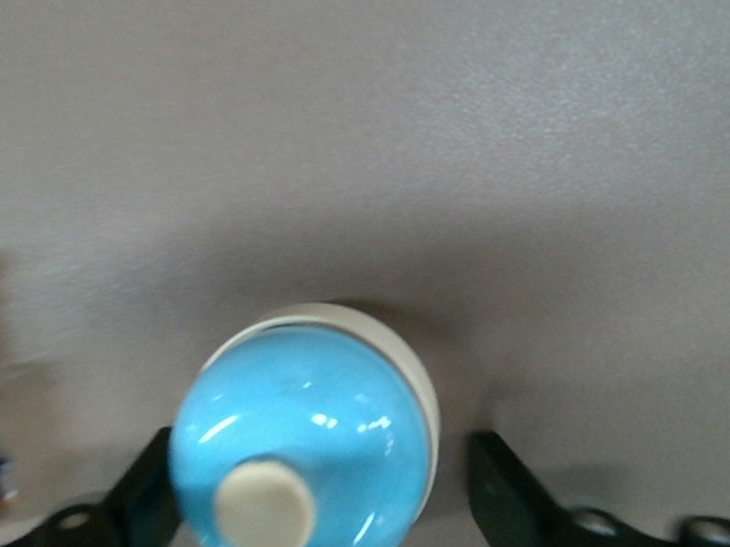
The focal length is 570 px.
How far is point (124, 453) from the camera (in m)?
0.158
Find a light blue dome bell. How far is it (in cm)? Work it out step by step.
Position in the image: (306, 432)
Opposite edges: (171, 445), (437, 445)
Apparent size = 437 - 171 = 266 px
Real size ~ 5.8 cm
Distance = focal length * real size / apparent size = 570 * 5.8 / 266 = 12.4 cm
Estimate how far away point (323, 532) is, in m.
0.113
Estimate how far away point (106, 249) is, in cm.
15.3
